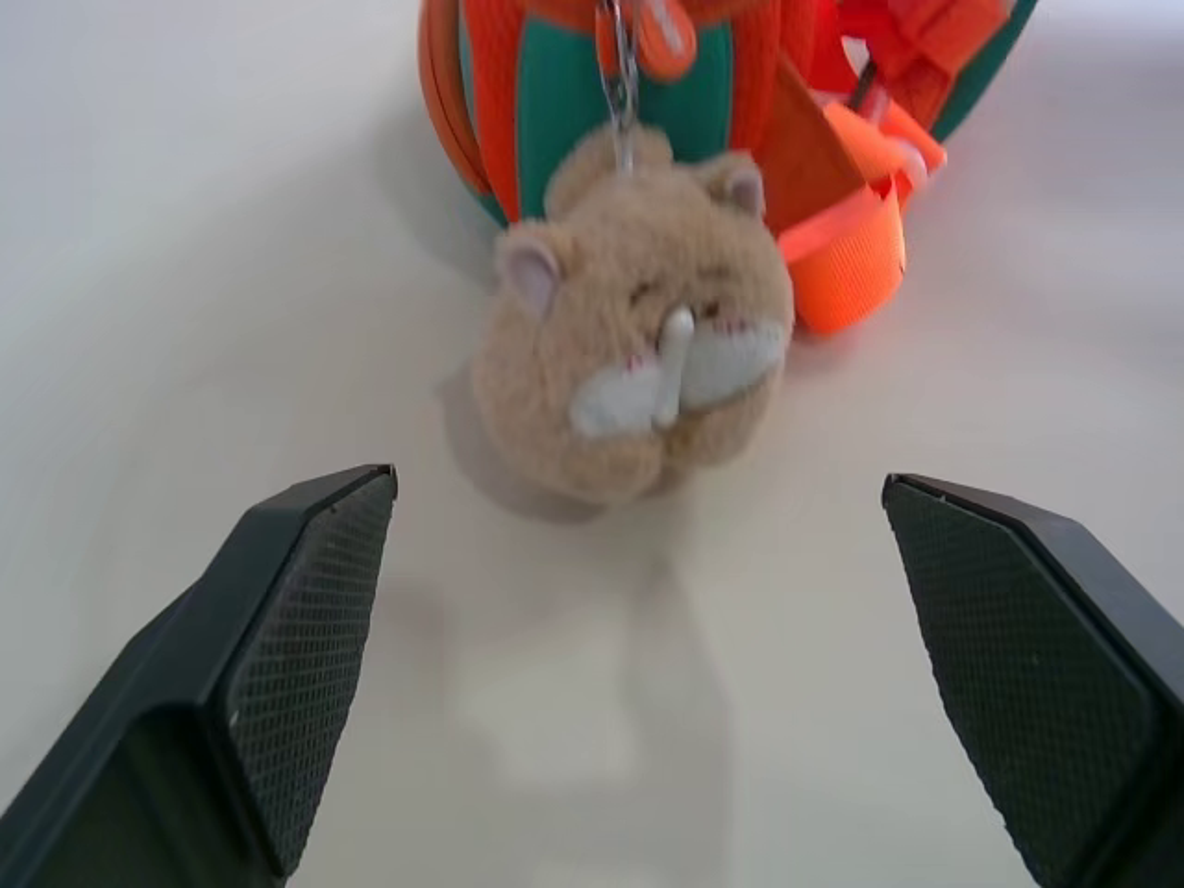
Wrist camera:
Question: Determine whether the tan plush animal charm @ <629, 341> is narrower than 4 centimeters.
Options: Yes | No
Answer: No

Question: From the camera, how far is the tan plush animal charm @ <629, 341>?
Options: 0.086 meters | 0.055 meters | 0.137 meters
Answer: 0.137 meters

